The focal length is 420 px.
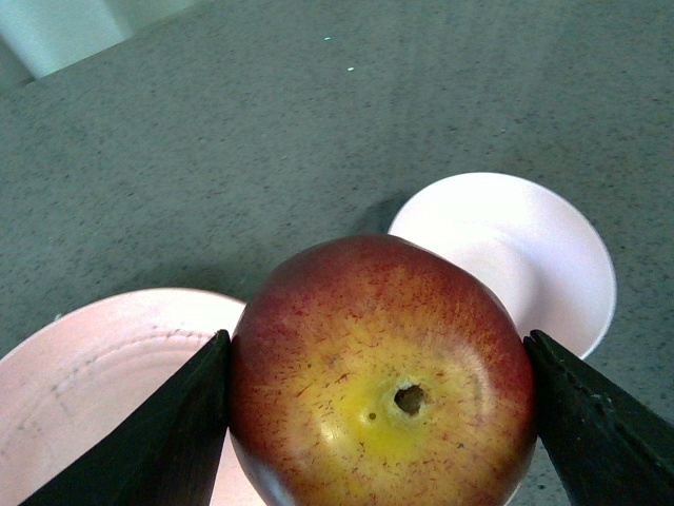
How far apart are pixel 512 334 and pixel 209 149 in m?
0.29

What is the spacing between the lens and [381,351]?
0.262 ft

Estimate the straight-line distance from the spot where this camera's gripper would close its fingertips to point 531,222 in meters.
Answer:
0.19

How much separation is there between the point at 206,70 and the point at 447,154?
0.717ft

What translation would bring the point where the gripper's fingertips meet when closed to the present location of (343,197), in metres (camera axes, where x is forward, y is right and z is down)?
(0.195, -0.004, -0.065)

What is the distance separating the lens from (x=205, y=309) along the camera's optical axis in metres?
0.24

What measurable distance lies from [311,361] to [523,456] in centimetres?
4.6

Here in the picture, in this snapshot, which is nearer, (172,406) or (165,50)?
(172,406)

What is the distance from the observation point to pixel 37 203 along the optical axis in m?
0.31

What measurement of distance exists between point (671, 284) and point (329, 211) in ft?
0.73

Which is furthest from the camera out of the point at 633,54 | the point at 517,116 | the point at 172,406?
the point at 633,54

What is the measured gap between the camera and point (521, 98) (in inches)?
13.16

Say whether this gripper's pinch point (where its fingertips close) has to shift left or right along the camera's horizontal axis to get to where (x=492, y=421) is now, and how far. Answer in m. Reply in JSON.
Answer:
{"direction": "right", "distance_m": 0.020}

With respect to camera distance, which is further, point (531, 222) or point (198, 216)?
point (198, 216)

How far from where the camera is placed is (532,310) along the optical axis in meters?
0.25

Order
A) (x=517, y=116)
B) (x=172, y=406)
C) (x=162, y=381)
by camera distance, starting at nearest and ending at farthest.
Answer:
(x=172, y=406)
(x=162, y=381)
(x=517, y=116)

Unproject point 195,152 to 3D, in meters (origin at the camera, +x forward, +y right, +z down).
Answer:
(0.322, -0.108, -0.082)

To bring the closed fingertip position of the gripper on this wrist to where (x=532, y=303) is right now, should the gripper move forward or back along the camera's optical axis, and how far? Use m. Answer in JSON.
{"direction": "forward", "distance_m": 0.146}

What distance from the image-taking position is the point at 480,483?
7.7 centimetres

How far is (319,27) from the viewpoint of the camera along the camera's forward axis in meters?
0.38

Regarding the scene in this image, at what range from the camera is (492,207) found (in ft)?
0.85

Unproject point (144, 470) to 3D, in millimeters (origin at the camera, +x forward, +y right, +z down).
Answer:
(62, -29, 31)

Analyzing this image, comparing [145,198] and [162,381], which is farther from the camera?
[145,198]

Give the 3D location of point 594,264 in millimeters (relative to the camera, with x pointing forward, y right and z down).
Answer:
(222, 138, 3)

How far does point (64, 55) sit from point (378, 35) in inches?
10.87

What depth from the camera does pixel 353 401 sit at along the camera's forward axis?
0.08 metres

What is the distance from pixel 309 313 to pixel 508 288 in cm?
20.5
